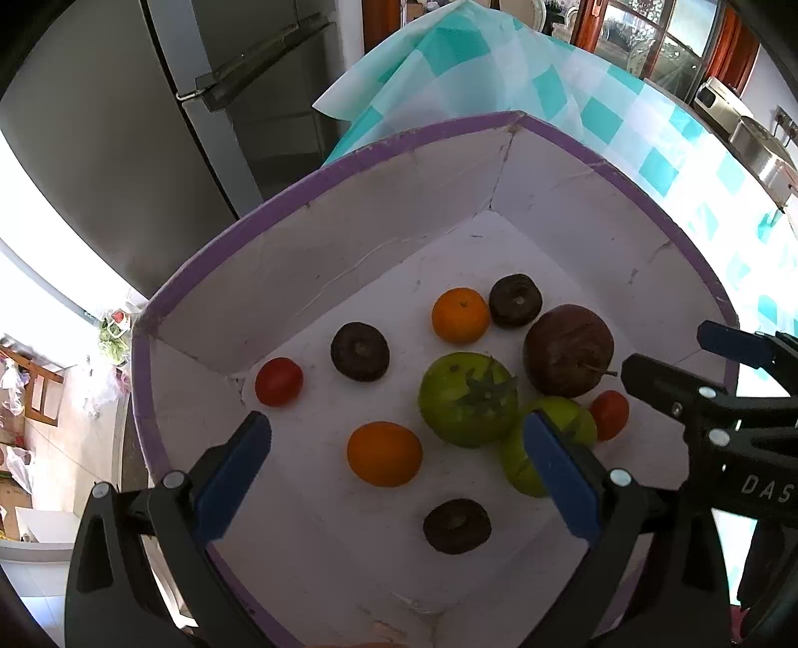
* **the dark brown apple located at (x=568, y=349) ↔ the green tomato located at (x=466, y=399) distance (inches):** 2.9
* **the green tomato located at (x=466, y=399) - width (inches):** 2.3
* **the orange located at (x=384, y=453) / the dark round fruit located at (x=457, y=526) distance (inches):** 2.6
